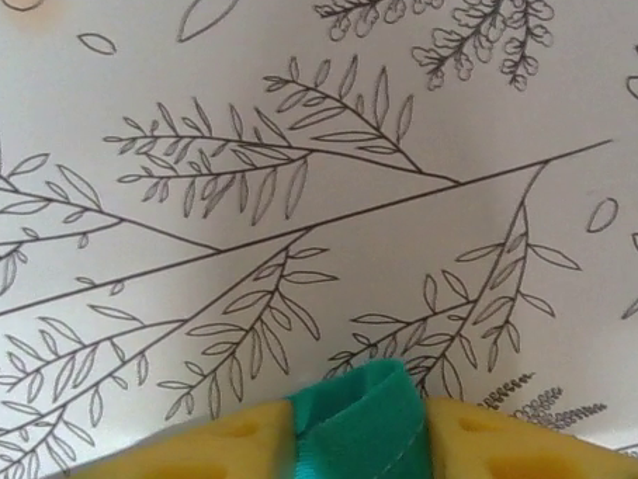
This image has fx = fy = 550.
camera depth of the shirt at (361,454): 8.4 cm
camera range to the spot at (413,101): 8.4 cm
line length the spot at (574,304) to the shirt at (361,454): 4.2 cm
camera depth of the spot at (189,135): 8.8 cm
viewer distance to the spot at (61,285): 9.6 cm
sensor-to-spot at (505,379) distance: 9.2 cm
